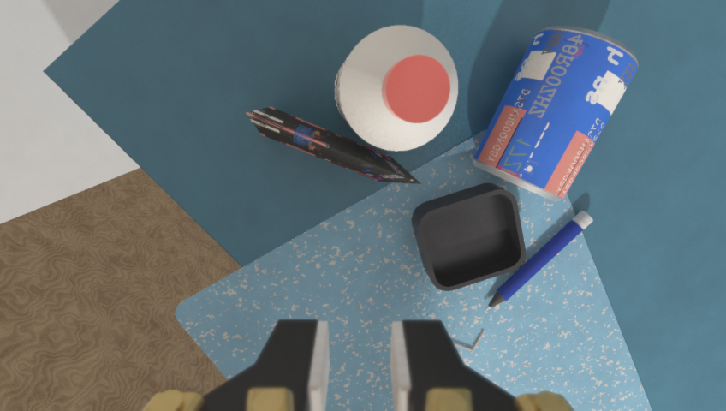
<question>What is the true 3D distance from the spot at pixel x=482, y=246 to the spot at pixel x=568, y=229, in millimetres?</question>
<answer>80 millimetres</answer>
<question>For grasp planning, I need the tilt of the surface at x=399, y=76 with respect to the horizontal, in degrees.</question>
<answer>0 degrees</answer>
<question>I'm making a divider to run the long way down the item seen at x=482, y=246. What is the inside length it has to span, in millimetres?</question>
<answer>79 millimetres</answer>
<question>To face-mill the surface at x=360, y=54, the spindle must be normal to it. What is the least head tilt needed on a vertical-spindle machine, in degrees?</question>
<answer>53 degrees</answer>
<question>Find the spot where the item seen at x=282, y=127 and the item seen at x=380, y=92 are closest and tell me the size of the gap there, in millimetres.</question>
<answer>9 millimetres</answer>
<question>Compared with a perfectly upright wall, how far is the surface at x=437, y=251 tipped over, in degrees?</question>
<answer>90 degrees</answer>
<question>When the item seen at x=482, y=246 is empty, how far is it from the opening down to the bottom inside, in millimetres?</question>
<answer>21 millimetres</answer>
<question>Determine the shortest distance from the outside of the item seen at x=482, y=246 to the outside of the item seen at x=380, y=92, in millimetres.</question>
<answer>70 millimetres</answer>
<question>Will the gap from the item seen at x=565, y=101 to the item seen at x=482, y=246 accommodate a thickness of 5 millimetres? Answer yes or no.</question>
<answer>Yes</answer>
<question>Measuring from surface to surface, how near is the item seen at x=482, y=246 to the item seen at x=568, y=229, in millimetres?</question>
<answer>17 millimetres</answer>
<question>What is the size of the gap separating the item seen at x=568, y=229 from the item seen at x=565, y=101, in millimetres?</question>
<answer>58 millimetres</answer>
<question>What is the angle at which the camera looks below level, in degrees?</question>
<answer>73 degrees</answer>
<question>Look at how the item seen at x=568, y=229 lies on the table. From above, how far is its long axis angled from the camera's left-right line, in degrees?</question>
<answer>46 degrees</answer>
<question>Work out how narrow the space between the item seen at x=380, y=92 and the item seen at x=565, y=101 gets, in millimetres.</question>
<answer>53 millimetres</answer>
